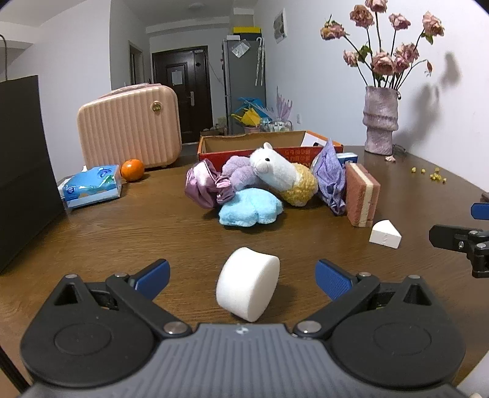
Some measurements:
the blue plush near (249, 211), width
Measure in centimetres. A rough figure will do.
9 centimetres
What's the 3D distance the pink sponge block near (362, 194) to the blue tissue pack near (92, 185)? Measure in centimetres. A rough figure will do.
51 centimetres
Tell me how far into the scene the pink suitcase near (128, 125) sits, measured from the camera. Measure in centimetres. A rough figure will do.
55 centimetres
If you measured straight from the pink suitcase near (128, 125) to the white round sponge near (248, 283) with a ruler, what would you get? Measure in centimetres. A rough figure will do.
57 centimetres
